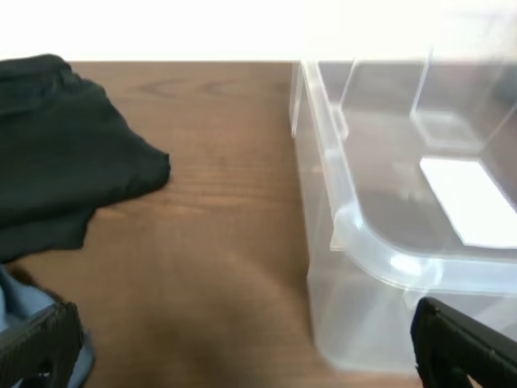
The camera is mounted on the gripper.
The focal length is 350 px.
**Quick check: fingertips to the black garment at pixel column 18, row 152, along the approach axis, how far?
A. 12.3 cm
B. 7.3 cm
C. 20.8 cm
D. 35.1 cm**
C

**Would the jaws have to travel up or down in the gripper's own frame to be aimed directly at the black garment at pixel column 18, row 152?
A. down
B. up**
A

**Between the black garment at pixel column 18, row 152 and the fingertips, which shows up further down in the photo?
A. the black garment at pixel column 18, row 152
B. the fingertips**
B

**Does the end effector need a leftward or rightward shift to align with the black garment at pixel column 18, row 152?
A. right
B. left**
B

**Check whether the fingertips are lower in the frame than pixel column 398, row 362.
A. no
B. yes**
A

